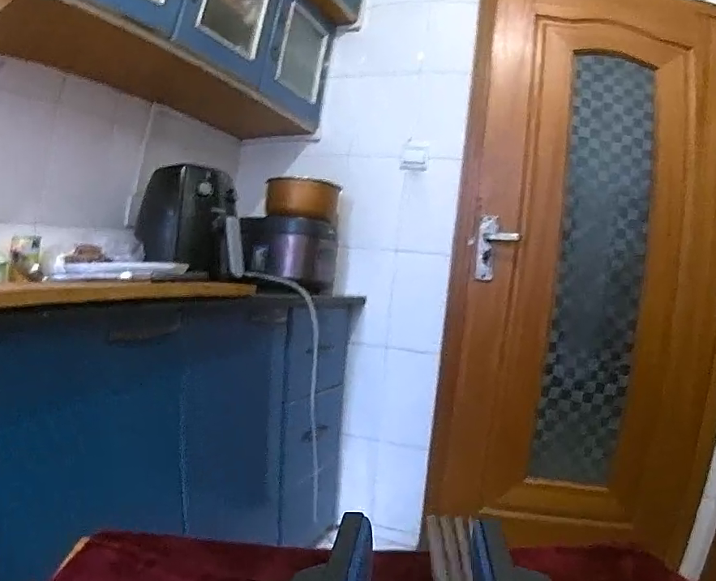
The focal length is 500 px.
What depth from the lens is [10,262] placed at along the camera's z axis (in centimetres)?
78.0

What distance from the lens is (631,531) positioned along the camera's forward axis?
3.899 ft

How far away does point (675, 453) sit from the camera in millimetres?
1168

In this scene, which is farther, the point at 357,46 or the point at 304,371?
the point at 357,46

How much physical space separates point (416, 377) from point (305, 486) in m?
0.464

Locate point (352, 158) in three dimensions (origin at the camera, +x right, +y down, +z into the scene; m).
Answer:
(-0.026, -0.428, 1.581)

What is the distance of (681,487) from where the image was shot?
1.153 metres

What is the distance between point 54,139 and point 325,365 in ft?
3.177

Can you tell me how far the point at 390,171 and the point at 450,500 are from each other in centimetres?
101.4

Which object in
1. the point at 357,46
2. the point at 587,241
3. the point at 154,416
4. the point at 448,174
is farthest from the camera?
the point at 357,46

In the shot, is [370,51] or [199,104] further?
[370,51]

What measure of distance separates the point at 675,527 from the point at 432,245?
1.137 m

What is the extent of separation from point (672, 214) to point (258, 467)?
1.284 metres

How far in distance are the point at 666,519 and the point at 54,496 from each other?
1.523m

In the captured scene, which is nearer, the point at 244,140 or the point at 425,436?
the point at 425,436

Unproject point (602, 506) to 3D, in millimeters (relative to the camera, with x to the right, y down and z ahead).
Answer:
(704, 606, 1220)

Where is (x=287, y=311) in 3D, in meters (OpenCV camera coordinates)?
(-0.166, 0.046, 1.174)

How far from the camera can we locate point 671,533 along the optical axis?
1151mm

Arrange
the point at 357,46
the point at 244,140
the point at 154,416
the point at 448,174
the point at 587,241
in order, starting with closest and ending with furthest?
the point at 154,416 < the point at 587,241 < the point at 448,174 < the point at 357,46 < the point at 244,140

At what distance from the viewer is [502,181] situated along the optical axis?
51.99 inches

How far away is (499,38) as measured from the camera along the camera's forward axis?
1335 millimetres

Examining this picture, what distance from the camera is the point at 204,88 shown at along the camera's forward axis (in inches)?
47.70

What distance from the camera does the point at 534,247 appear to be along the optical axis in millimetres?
1297
